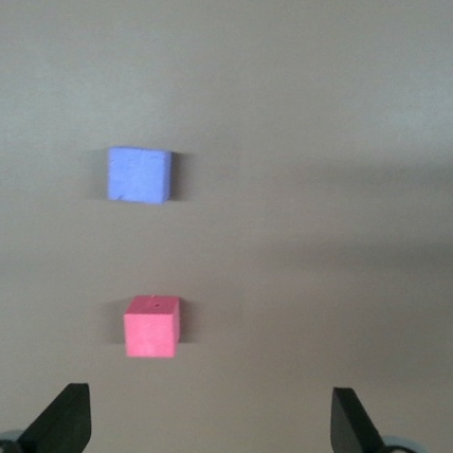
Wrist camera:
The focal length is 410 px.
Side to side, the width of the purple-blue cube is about 0.07 m.
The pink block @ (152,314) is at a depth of 0.51 m.
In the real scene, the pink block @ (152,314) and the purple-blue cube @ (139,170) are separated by 0.17 m, point to point.
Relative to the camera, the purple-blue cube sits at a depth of 0.46 m.
